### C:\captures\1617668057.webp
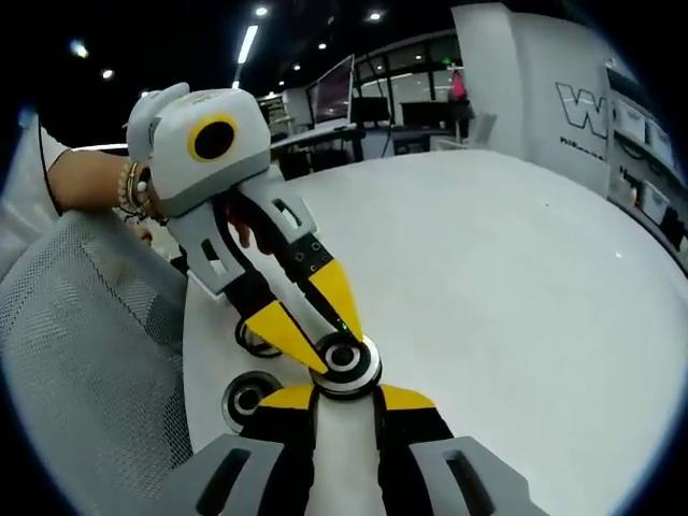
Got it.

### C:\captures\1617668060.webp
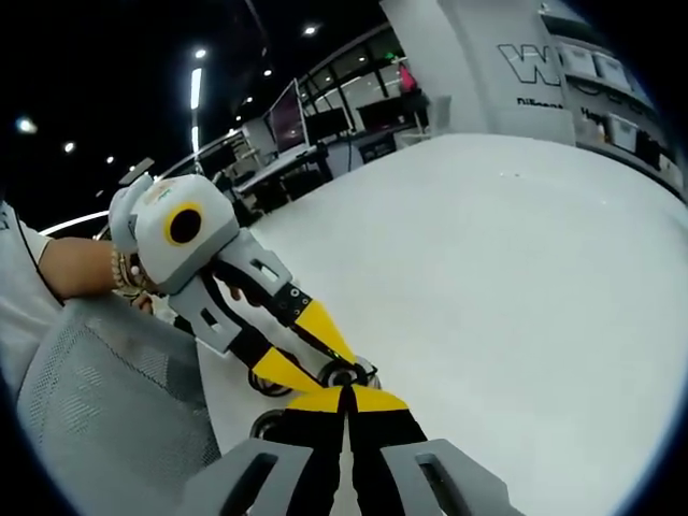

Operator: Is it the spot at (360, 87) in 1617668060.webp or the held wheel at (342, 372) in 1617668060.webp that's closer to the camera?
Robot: The held wheel at (342, 372) in 1617668060.webp.
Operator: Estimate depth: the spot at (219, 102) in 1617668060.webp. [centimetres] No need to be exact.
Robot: About 279 cm.
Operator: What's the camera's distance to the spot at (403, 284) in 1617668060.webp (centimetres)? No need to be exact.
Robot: 21 cm, roughly.
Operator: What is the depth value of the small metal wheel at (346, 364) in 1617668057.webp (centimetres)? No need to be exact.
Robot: Its depth is about 13 cm.
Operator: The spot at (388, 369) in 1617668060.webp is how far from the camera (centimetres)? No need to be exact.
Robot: Close to 15 cm.
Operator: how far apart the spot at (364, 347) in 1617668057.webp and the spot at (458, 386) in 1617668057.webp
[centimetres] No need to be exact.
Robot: ~6 cm
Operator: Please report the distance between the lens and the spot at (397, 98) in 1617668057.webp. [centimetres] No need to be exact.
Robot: Estimated at 285 cm.
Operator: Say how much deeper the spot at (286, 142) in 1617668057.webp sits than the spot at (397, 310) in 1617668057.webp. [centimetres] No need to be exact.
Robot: The spot at (286, 142) in 1617668057.webp sits 36 cm further back.
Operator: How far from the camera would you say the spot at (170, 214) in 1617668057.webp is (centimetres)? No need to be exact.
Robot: I'd say 10 cm.
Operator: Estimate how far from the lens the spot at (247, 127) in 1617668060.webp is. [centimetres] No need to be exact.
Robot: About 405 cm from the camera.
